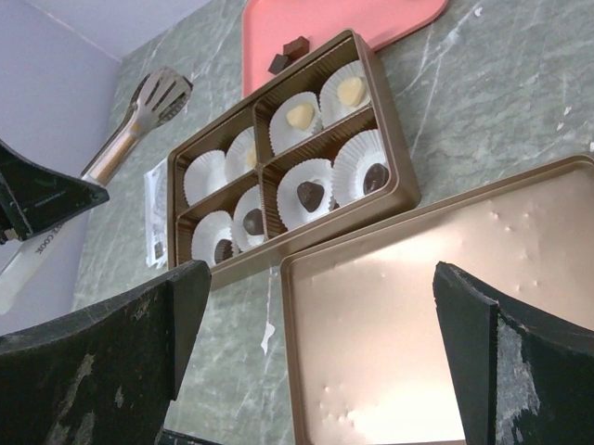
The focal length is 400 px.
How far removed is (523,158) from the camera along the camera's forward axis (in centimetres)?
32.9

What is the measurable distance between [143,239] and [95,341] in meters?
0.637

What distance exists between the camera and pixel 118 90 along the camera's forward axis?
0.903 metres

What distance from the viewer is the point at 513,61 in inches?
13.98

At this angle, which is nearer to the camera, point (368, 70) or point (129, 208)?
point (368, 70)

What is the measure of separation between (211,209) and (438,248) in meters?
0.305

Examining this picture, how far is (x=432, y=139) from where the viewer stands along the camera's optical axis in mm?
390

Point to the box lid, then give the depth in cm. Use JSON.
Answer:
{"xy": [529, 278], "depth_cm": 30.4}

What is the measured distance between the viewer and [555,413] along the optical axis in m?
0.064

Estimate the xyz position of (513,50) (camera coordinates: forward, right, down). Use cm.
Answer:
(35.7, 20.3, -16.2)

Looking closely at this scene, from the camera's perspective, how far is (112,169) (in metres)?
0.429

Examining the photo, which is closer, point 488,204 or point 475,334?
point 475,334

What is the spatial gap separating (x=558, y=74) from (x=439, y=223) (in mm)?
165

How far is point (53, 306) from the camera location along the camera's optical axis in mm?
787

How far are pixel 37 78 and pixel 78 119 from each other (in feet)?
0.315

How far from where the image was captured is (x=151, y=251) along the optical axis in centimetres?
65.5

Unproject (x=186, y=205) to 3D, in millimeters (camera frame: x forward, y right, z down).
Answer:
(572, -151, -24)

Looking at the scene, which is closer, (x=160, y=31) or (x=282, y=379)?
(x=282, y=379)
